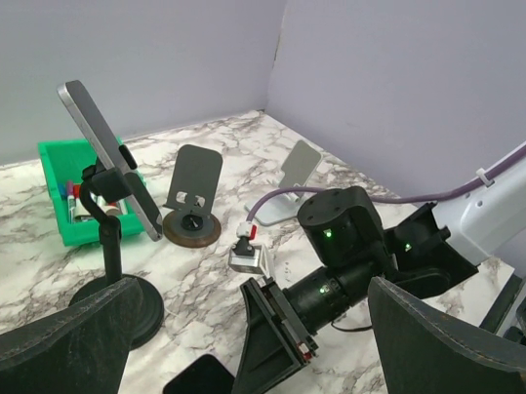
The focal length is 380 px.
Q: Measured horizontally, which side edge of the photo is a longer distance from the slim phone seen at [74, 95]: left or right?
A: right
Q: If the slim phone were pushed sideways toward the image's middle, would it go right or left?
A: right
